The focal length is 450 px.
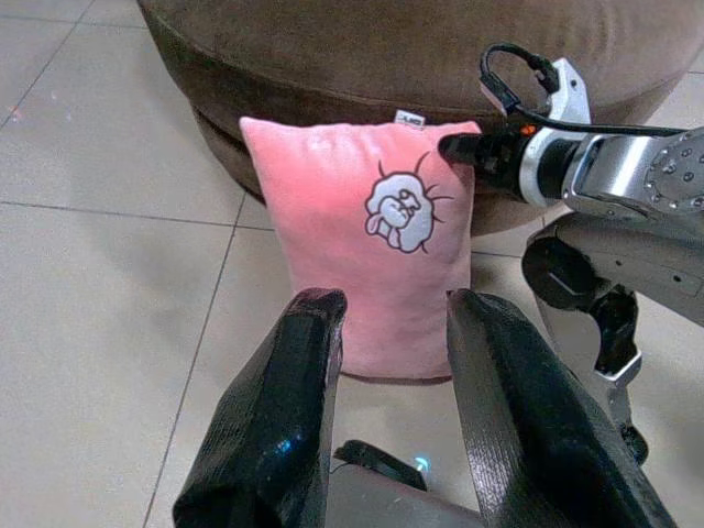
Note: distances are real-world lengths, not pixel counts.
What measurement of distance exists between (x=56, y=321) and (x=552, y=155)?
29.99 inches

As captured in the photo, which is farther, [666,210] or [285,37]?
[285,37]

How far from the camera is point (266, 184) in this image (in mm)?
514

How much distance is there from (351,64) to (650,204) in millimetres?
331

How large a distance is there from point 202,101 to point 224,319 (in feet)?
1.10

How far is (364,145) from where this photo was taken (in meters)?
0.46

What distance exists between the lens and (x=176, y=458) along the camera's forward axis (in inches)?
24.76

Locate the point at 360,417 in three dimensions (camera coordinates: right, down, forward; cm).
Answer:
(0.7, 22.0, 65.3)

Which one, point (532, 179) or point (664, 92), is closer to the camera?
point (532, 179)

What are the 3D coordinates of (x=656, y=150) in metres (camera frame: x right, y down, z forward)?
(0.193, -0.075, 0.287)

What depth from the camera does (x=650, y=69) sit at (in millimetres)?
512

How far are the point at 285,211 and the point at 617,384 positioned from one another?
16.76 inches

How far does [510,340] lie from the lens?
0.07 meters

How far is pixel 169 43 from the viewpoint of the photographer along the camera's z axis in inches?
22.91

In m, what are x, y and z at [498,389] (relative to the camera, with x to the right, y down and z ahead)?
(0.022, 0.019, 0.068)

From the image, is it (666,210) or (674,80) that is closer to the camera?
(666,210)

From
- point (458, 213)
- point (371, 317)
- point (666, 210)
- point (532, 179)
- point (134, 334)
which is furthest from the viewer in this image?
point (134, 334)

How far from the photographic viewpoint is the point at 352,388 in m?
0.67

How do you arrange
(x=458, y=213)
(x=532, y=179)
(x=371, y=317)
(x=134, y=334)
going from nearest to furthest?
(x=532, y=179), (x=458, y=213), (x=371, y=317), (x=134, y=334)

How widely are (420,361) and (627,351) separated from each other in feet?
0.81

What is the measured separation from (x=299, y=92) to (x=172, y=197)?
439 mm

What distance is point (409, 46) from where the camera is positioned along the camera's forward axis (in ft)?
1.57

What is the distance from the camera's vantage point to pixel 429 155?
456mm
